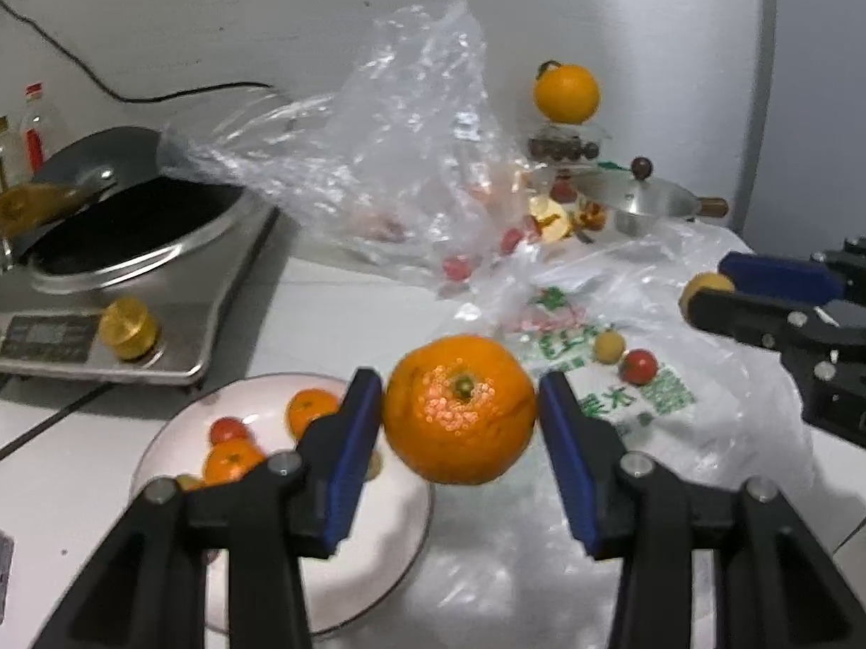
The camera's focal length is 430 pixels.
Prompt: Is the big orange at pixel (460, 409) less than 2 cm wide from edge to edge?
[A] Yes
[B] No
Response: B

Prompt: The cherry tomato at pixel (640, 367) is the goal; which way does the big orange at pixel (460, 409) move relative to the camera: farther or closer?
[A] closer
[B] farther
Response: B

Prompt: In which direction, left or right, would the cherry tomato at pixel (640, 367) need to slide to be horizontally centred in this wrist-camera image?
[A] left
[B] right
Response: A

Prompt: Moving the big orange at pixel (460, 409) toward the white plate at pixel (382, 560): up or down, as seen in the picture?
[A] up
[B] down
Response: B

Prompt: The big orange at pixel (460, 409) is the destination. Which way should the cherry tomato at pixel (640, 367) be pushed: left or right?
[A] right
[B] left
Response: B

